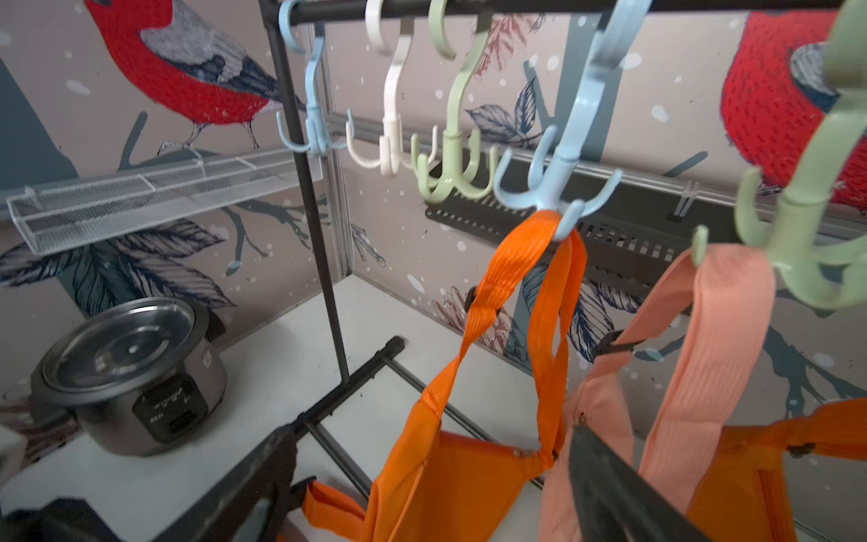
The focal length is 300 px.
<question>Euclidean distance, fingertips → the blue hook at column 320, row 143 (cm)? Format: JSON</question>
<answer>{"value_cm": 32.9}</answer>
<question>Tell me if the bag at column 733, row 279 is further right than the fingers. Format: JSON</question>
<answer>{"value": true}</answer>
<question>What two moves in the plane at right angles to the fingers would put the TCP in line with the pale green hook at column 455, row 179 (cm)? Format: JSON Count right and up as positive.</question>
<answer>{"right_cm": 1.8, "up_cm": 3.7}</answer>
<question>Which direction along the image's vertical axis must the gripper shift to point at the bag at column 733, row 279? Format: JSON</question>
<answer>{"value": "up"}</answer>
<question>Teleop check — nudging the hand 26 centimeters forward, would it still be short of the pale green hook at column 455, row 179? Format: JSON</question>
<answer>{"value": false}</answer>
